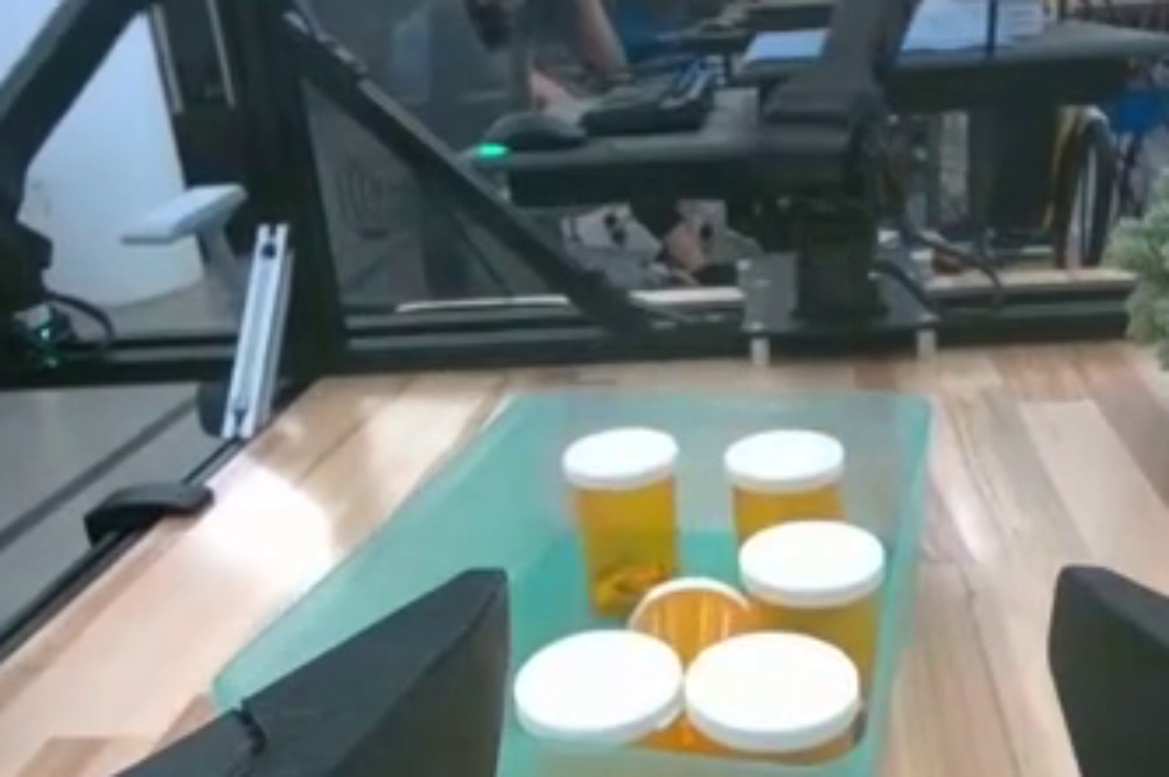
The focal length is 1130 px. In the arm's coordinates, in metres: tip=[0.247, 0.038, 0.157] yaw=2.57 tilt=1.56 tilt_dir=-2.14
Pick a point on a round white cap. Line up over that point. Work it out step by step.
Round white cap: pixel (817, 561)
Spot straight below the gripper: below the picture
Gap right in the picture ~ 0.028 m
Gap up in the picture ~ 0.215 m
Picture right, in the arm's axes = (cos(yaw), sin(yaw)) = (cos(2.57), sin(2.57)) = (-0.841, 0.541)
Picture up, in the arm's axes = (-sin(yaw), cos(yaw)) = (-0.541, -0.841)
Move = gap right * picture right + gap up * picture up = 0.028 * (-0.841, 0.541) + 0.215 * (-0.541, -0.841) = (-0.140, -0.166) m
Target = tip + move = (0.247, 0.038) + (-0.140, -0.166) = (0.107, -0.128) m
Distance to move = sqrt((-0.140)**2 + (-0.166)**2) = 0.217 m
Lined up to begin with (within 0.02 m)? 0.217 >= 0.02, so no
